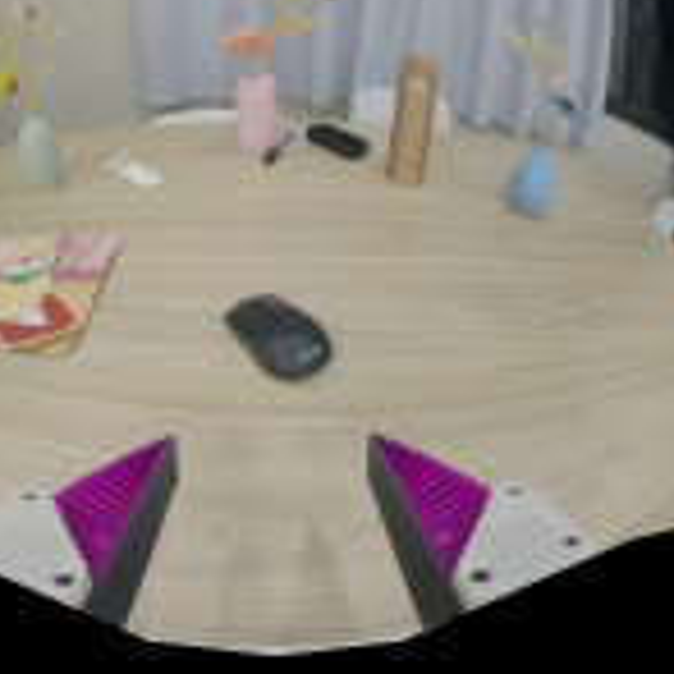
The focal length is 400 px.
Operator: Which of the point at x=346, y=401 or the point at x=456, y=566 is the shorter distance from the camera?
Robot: The point at x=456, y=566
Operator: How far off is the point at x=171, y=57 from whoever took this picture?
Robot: 0.893 meters
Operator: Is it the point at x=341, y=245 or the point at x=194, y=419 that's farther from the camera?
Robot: The point at x=341, y=245
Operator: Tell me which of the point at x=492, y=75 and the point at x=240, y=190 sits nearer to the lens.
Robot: The point at x=240, y=190
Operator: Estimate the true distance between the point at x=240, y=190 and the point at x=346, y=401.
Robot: 0.375 meters
